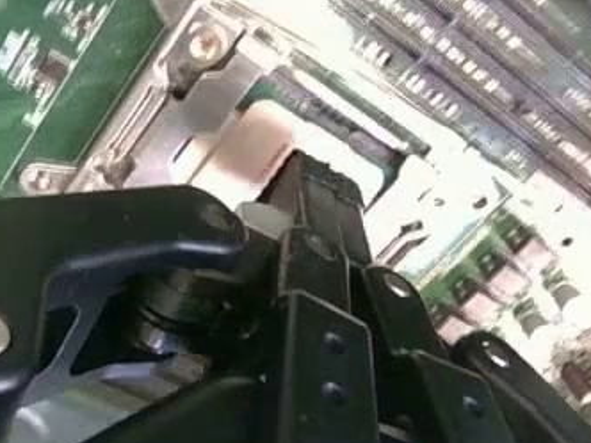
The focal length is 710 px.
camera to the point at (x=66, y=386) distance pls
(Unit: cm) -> 10.2 centimetres
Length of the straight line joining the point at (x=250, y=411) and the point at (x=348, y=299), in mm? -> 37 millimetres
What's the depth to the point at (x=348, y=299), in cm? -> 11.7 centimetres
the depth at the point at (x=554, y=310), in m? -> 0.209 metres
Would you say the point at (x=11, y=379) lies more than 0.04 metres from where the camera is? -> yes
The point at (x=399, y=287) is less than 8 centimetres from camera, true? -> no
